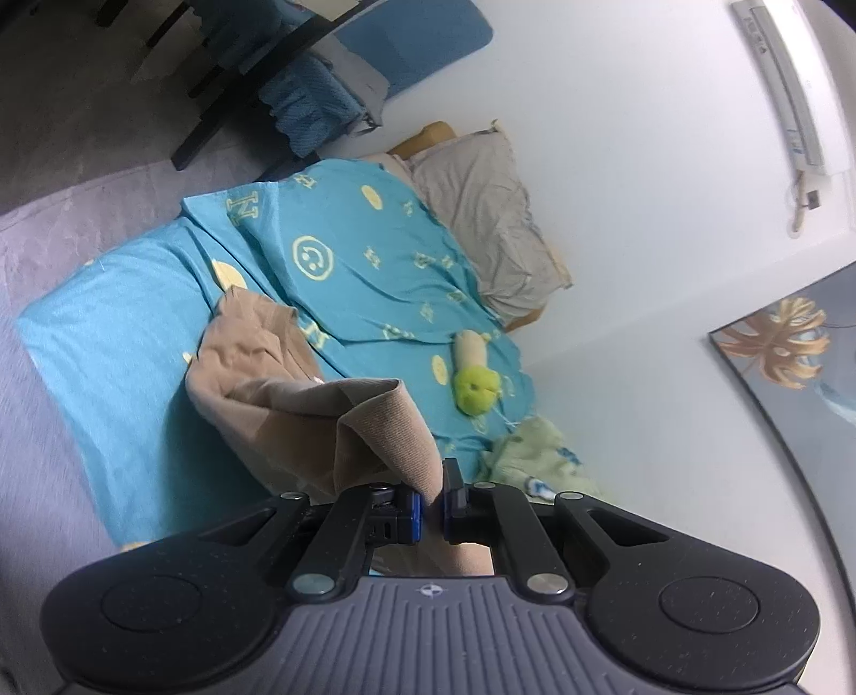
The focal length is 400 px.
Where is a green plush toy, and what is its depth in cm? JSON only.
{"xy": [474, 384], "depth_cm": 85.7}
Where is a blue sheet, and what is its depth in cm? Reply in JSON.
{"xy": [340, 242], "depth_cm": 64.6}
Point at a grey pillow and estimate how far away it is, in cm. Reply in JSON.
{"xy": [468, 179], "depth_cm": 117.5}
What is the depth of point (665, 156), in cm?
117.7
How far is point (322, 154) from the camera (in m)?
1.376
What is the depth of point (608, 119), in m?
1.151
